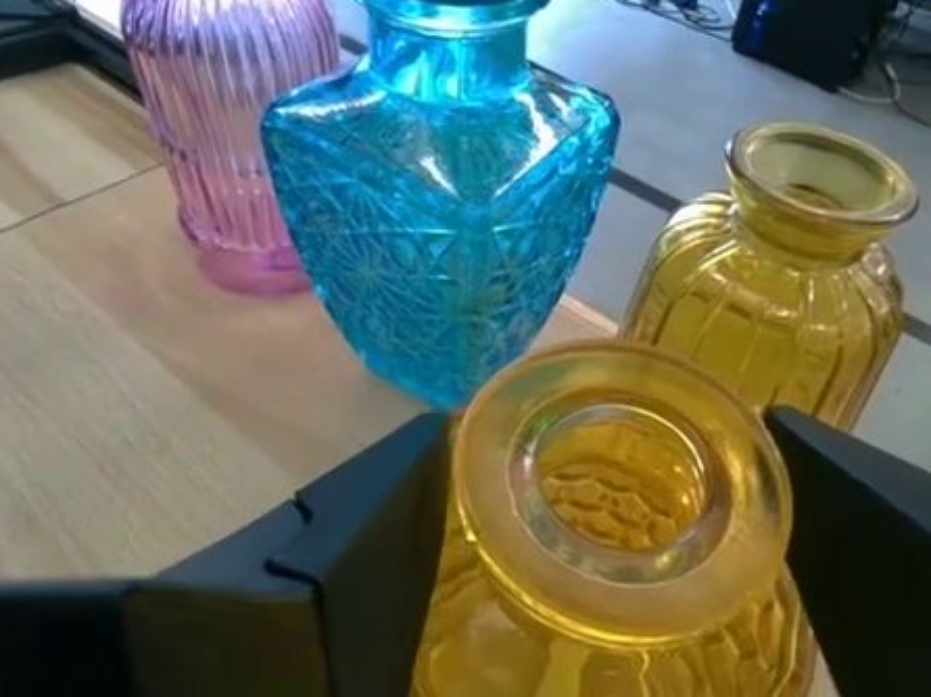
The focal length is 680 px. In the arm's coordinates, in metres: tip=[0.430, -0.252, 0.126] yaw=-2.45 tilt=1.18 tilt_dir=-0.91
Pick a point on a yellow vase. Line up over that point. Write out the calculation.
Yellow vase: at (616, 510)
Going straight down, the gripper lands at: (609, 436)
Error right in the image ~ -0.001 m
Error up in the image ~ -0.017 m
Image right, in the arm's axes = (cos(yaw), sin(yaw)) = (cos(-2.45), sin(-2.45)) = (-0.770, -0.638)
Image up, in the arm's axes = (-sin(yaw), cos(yaw)) = (0.638, -0.770)
Move = error right * image right + error up * image up = -0.001 * (-0.770, -0.638) + (-0.017) * (0.638, -0.770) = (-0.010, 0.014) m
Goal = tip + move = (0.430, -0.252) + (-0.010, 0.014) = (0.420, -0.238) m
Length of the move = sqrt((-0.010)**2 + 0.014**2) = 0.017 m
Lined up before moving (within 0.02 m)? 0.017 < 0.02, so yes
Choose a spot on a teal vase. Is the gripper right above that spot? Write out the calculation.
Teal vase: at (441, 195)
Going straight down, the gripper lands at: (609, 436)
Error right in the image ~ -0.033 m
Error up in the image ~ 0.057 m
Image right, in the arm's axes = (cos(yaw), sin(yaw)) = (cos(-2.45), sin(-2.45)) = (-0.770, -0.638)
Image up, in the arm's axes = (-sin(yaw), cos(yaw)) = (0.638, -0.770)
Move = error right * image right + error up * image up = -0.033 * (-0.770, -0.638) + 0.057 * (0.638, -0.770) = (0.062, -0.023) m
Goal = tip + move = (0.430, -0.252) + (0.062, -0.023) = (0.492, -0.275) m
Length of the move = sqrt(0.062**2 + (-0.023)**2) = 0.066 m
Lined up (within 0.02 m)? 0.066 >= 0.02, so no
